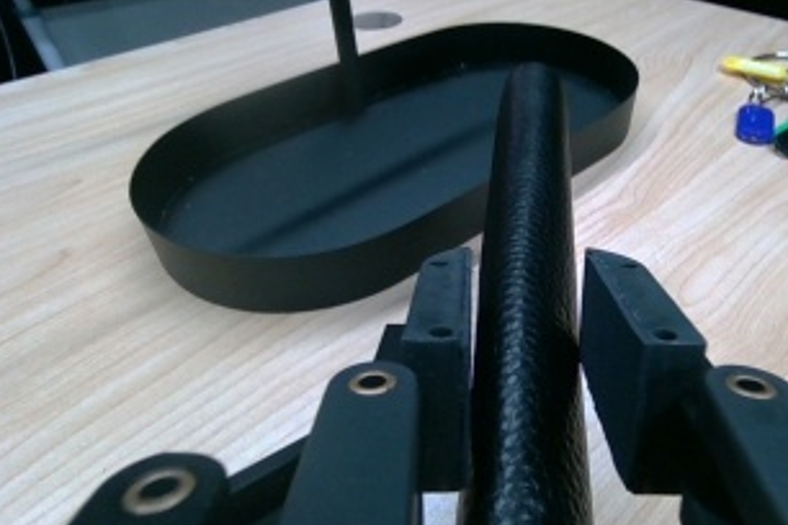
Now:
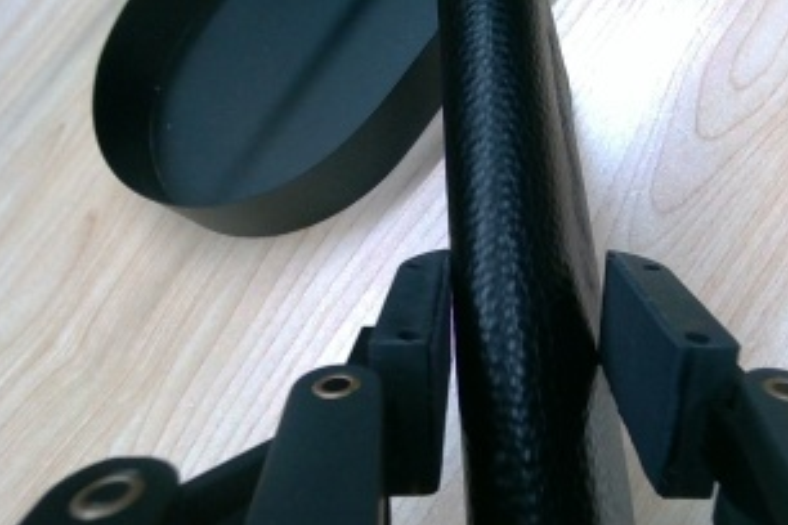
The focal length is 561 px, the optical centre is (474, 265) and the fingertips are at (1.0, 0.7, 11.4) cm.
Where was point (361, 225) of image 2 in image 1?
[342, 323]
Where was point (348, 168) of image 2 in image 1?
[351, 268]
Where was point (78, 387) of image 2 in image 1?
out of view
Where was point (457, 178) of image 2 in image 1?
[496, 213]
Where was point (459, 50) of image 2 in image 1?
[513, 141]
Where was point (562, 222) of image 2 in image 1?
[566, 269]
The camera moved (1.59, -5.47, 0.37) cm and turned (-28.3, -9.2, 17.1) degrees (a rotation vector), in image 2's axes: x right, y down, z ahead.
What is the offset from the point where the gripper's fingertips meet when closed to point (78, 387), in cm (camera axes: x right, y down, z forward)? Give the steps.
Same point in image 1: out of view, so can't triangulate
Estimated depth ~ 23.0 cm
Right of the camera ~ -16.4 cm
Down from the camera ~ 5.0 cm
From the fingertips = (right, down, depth) - fingertips = (-16.4, 5.0, 23.0) - (1.0, 0.7, 11.4) = (-17.4, 4.3, 11.6) cm
Would the fingertips close on that exact spot? no
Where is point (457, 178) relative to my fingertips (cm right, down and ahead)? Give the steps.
Same point in image 1: (496, 213)
Lens distortion: small
Without the rotation = (496, 213) rotated by (28.3, 9.2, -17.1) degrees = (534, -129)
Disparity in y = -129 - 178 = -307 px
Pixels from centre = -129 - 265 = -394 px
Depth = (focal length * move down - pixels from centre * move ahead) / disparity = (561 * (-5.47) - (-394) * 0.37) / (-307) = (-3068.67 - (-145.78)) / (-307) = -2922.89 / (-307) = 9.5 cm
Right of the camera = (x - centre x) * depth / focal length = (457 - 474) * 9.5 / 561 = -0.3 cm
Down from the camera = (y - centre y) * depth / focal length = (178 - 265) * 9.5 / 561 = -1.5 cm
From the fingertips = (right, down, depth) - fingertips = (-0.3, -1.5, 9.5) - (1.0, 0.7, 11.4) = (-1.3, -2.2, -1.9) cm
Would the fingertips close on that exact spot? no
